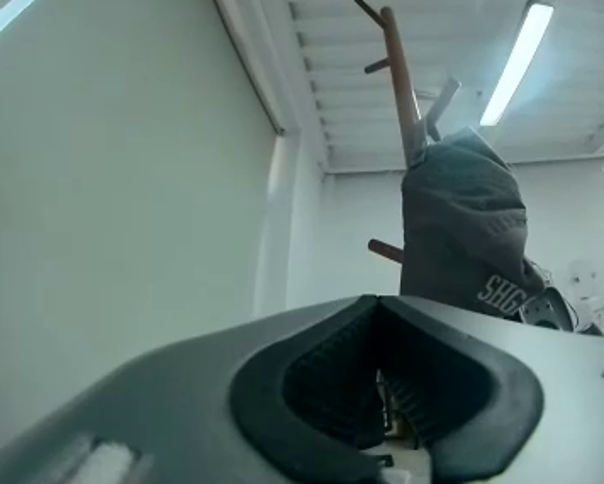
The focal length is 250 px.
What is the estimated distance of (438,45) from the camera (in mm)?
1352

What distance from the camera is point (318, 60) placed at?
67.78 inches

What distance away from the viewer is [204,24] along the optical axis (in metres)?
1.053

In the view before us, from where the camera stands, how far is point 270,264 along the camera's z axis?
6.316 feet

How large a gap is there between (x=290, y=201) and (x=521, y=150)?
9.618ft

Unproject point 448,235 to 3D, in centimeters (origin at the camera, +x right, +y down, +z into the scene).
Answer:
(11.2, -0.1, 17.9)

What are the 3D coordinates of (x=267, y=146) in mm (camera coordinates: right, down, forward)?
(-309, -763, 2043)

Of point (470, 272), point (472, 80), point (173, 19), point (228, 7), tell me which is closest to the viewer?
point (470, 272)

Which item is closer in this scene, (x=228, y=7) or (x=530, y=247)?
(x=228, y=7)

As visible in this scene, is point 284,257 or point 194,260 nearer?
point 194,260

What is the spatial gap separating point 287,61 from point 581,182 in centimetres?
379.0

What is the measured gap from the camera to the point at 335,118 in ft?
7.763

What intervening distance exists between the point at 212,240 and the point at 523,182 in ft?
10.725

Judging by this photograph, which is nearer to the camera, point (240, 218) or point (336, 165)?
point (240, 218)

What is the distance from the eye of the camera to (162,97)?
0.965 m

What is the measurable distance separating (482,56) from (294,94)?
161.4 centimetres

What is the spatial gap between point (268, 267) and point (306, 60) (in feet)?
5.385

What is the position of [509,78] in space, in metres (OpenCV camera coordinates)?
(1.438, -1.107, 1.159)

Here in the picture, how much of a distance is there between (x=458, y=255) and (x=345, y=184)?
2.949 meters

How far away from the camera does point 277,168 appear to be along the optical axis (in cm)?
212.8

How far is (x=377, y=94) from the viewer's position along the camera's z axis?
196.5cm

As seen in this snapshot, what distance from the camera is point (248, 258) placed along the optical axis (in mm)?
1818

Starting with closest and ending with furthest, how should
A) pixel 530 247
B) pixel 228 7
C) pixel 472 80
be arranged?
pixel 228 7 < pixel 472 80 < pixel 530 247
